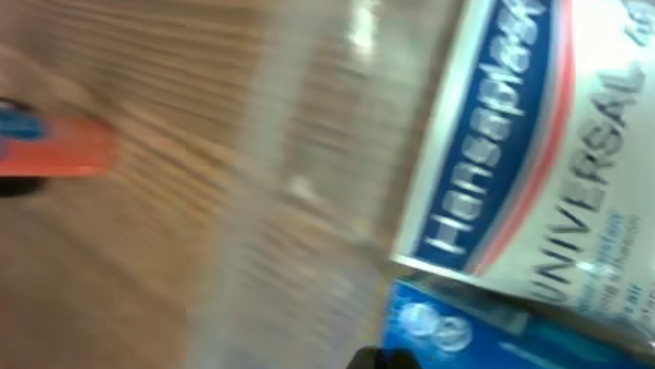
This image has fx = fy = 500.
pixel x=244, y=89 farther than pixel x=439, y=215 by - 4.5 cm
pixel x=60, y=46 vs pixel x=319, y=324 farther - pixel x=60, y=46
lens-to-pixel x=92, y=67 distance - 25.0 cm
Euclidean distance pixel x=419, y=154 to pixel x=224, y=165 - 8.5 cm
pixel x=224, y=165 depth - 21.2 cm
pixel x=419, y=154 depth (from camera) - 17.2 cm
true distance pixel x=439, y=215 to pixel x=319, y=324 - 6.6 cm
